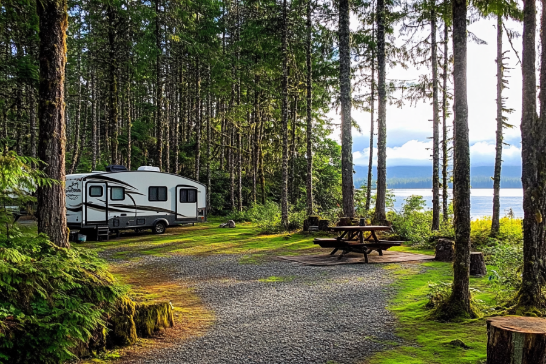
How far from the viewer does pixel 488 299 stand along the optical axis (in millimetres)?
5957

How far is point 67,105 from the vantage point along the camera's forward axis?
2786cm

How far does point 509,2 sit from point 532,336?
4694 mm

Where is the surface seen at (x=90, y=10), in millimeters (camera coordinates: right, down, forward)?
(-7793, -7326, 16938)

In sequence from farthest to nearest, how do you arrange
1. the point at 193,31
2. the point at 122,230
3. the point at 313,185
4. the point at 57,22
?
the point at 313,185, the point at 193,31, the point at 122,230, the point at 57,22

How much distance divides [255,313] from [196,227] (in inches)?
524

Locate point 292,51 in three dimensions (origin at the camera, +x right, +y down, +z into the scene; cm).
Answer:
(90, -615, 1864)

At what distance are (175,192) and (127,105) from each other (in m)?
12.7

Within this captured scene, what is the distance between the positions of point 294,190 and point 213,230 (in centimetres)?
1013

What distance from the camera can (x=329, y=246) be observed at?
1057cm

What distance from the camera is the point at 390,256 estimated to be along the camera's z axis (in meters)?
10.7

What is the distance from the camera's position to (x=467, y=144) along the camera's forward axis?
514 centimetres

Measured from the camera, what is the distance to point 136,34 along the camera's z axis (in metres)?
19.0

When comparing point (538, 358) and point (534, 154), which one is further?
point (534, 154)

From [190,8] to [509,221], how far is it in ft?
55.4

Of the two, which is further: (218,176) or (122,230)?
(218,176)

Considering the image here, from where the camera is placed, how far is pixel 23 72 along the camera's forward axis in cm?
944

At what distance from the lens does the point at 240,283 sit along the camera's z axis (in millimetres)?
7594

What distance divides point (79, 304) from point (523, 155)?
5364mm

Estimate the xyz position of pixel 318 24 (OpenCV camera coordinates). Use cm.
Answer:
(215, -741, 1864)

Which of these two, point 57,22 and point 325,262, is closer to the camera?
point 57,22

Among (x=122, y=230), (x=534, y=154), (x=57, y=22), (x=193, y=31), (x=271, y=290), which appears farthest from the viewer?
(x=193, y=31)

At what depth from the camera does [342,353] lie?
163 inches
